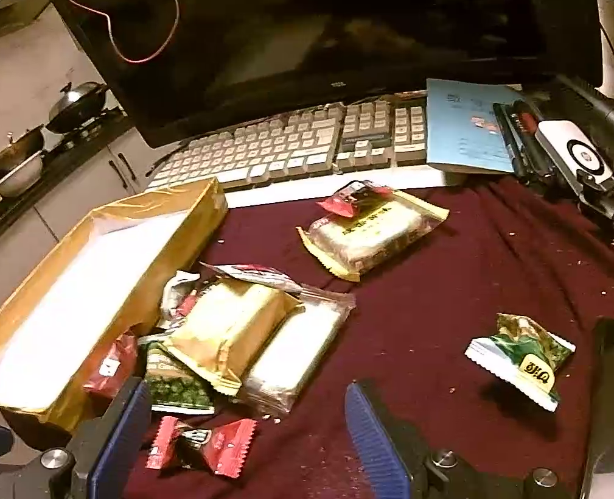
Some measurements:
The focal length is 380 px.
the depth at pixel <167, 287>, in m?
0.294

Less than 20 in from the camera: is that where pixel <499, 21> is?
Yes.

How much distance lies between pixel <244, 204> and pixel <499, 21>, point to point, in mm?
381

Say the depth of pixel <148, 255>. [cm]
39.7

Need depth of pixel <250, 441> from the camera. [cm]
18.0

